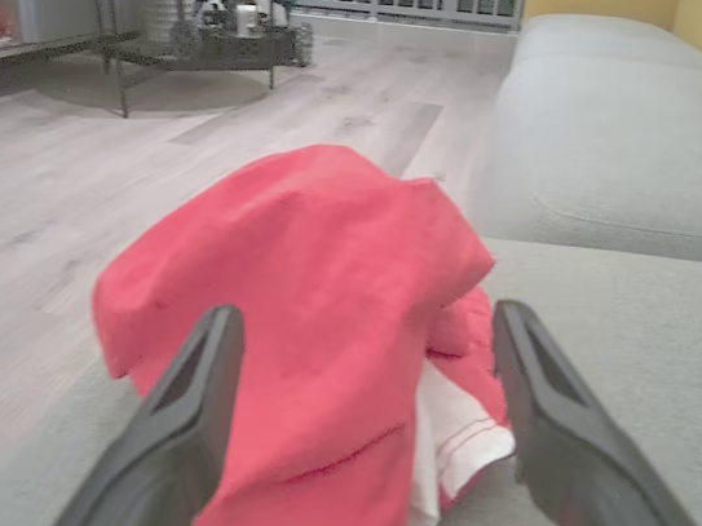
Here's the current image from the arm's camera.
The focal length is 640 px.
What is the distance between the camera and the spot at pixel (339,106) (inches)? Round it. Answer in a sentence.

The distance between the camera and the spot at pixel (339,106) comes out to 93 in.

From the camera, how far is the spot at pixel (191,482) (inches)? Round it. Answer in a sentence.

In camera coordinates, the spot at pixel (191,482) has a depth of 3 in.

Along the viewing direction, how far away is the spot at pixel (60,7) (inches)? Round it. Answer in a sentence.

The range from the camera to the spot at pixel (60,7) is 94 in.

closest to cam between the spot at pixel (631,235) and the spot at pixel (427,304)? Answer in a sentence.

Between the spot at pixel (631,235) and the spot at pixel (427,304), the one closer to the camera is the spot at pixel (427,304).

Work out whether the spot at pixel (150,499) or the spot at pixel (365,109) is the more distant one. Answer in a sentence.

From the camera's viewpoint, the farther of the spot at pixel (150,499) and the spot at pixel (365,109) is the spot at pixel (365,109).

